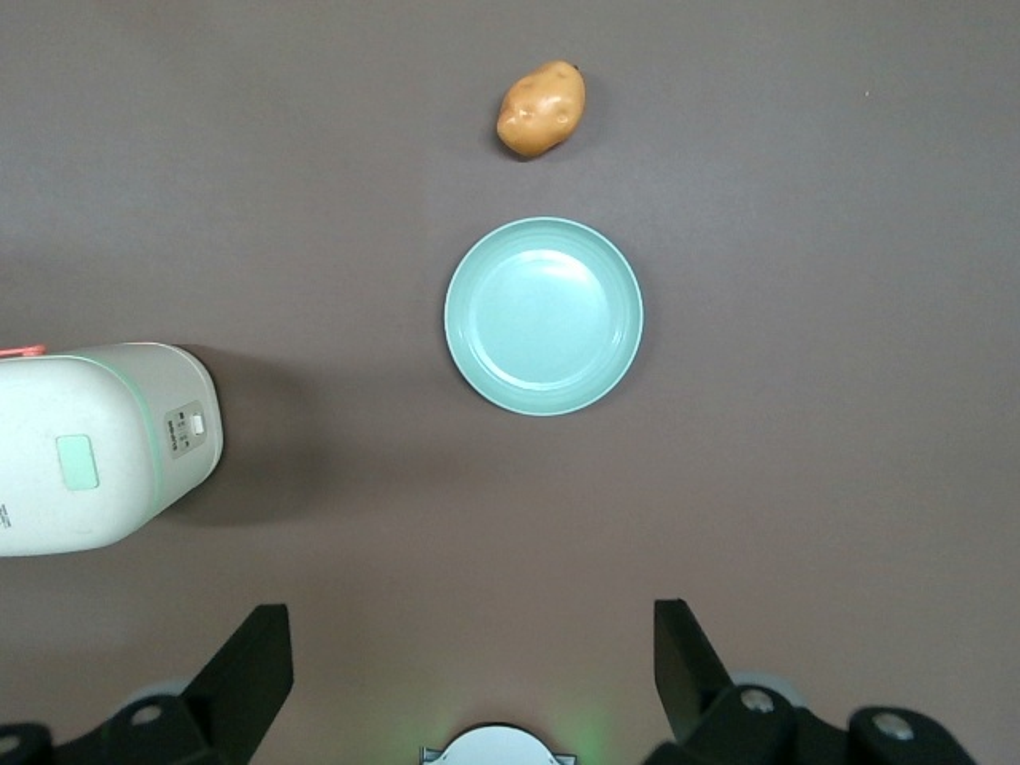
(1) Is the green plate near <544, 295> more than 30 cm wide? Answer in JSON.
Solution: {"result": false}
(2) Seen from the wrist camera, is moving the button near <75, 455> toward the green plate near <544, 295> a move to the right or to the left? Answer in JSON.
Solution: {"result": "right"}
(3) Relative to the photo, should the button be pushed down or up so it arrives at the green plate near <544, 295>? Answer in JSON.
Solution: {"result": "up"}
